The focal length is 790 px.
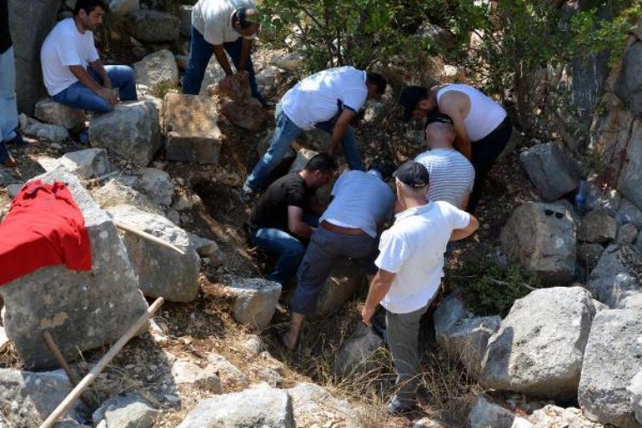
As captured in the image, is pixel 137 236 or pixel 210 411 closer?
pixel 210 411

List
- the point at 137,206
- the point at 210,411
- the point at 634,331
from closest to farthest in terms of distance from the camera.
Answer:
1. the point at 210,411
2. the point at 634,331
3. the point at 137,206

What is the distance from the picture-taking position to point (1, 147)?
6164 mm

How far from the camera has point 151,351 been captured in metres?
4.99

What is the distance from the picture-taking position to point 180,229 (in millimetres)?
5609

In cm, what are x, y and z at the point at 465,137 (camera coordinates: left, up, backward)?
(-115, 61, -624)

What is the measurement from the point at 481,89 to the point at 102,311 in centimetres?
423

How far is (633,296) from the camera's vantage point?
18.4 ft

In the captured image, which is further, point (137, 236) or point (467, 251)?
point (467, 251)

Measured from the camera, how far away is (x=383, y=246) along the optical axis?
4848mm

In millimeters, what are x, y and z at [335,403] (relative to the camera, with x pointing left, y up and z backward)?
(-92, -1196, -4961)

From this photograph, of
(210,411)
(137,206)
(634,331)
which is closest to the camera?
(210,411)

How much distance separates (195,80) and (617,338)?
4420 mm

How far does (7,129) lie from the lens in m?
6.42

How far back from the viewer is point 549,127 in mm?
7273

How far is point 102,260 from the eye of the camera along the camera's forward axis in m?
4.66

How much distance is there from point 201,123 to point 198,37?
79 cm

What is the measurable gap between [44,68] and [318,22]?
250cm

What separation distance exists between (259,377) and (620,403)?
2278 mm

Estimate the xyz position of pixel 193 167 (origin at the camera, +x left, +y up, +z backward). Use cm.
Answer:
(113, 42, -700)

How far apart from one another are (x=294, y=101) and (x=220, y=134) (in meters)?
0.93

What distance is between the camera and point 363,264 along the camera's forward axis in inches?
243

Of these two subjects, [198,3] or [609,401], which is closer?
[609,401]
